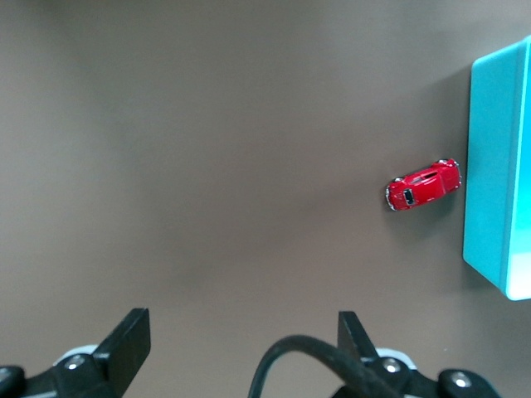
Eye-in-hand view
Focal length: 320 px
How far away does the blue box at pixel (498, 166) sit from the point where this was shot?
0.354 meters
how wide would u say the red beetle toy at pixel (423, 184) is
0.041 meters
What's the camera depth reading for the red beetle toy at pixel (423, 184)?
0.380 meters
